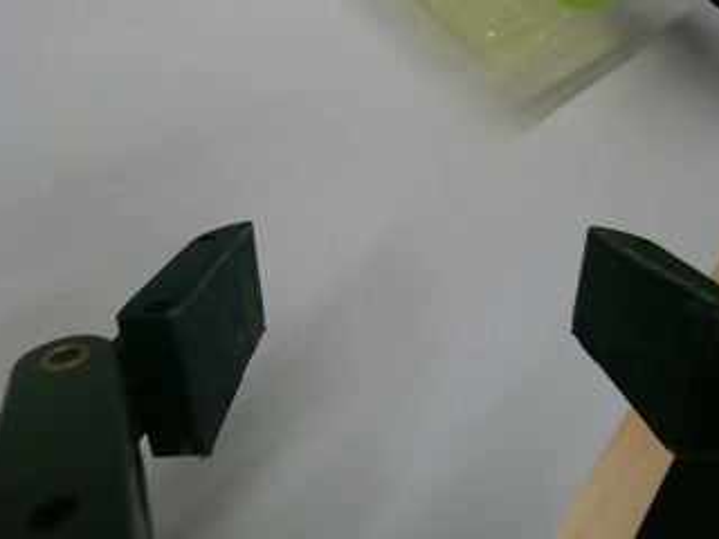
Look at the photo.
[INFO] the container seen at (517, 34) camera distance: 26.2 cm
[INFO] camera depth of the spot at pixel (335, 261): 16.0 cm
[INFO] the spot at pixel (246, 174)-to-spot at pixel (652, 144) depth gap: 8.7 cm
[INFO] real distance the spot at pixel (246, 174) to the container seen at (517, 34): 18.5 cm
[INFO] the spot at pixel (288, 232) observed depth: 16.0 cm
